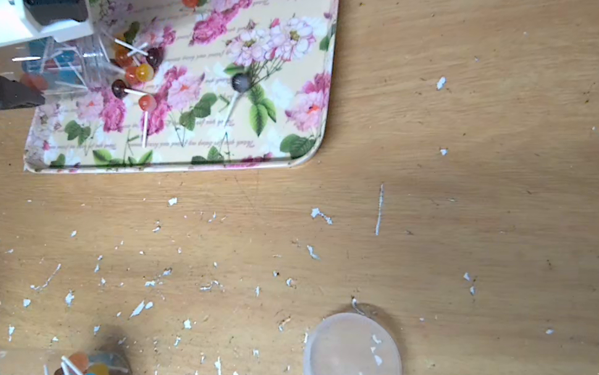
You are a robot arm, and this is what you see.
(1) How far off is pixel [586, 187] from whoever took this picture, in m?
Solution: around 0.241 m
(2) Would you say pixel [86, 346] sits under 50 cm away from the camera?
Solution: yep
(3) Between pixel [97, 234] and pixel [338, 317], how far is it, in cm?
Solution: around 21.5 cm
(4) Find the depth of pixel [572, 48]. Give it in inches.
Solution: around 10.5 in
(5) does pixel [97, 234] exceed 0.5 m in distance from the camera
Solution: nope
